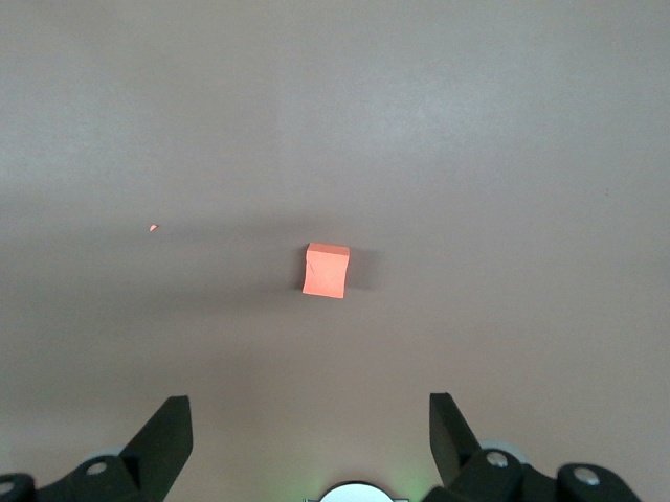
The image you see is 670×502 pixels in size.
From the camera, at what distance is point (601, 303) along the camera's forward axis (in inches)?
24.40

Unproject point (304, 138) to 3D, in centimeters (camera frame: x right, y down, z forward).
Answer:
(-4.8, -16.3, 57.9)

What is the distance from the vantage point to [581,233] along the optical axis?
1.957 ft

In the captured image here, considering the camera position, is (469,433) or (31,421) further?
(31,421)

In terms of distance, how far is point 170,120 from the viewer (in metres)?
0.58

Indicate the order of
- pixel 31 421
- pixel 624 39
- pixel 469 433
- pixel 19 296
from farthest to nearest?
pixel 31 421 → pixel 19 296 → pixel 624 39 → pixel 469 433

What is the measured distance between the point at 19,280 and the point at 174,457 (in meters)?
0.68

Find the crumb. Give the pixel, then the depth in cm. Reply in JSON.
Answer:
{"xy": [153, 227], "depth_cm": 61.6}

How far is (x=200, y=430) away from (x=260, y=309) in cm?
25.1

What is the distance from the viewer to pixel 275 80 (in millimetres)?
562

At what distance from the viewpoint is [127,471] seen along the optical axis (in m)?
0.11

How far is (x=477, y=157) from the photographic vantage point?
577 millimetres

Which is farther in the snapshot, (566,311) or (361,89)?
(566,311)

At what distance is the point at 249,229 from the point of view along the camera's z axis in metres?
0.61

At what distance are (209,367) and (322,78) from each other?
19.00 inches

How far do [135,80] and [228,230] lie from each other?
247mm

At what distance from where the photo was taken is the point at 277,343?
0.65 m

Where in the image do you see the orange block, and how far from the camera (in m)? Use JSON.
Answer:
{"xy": [325, 270], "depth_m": 0.559}

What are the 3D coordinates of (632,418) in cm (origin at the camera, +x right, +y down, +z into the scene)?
(48.7, 27.5, 66.2)
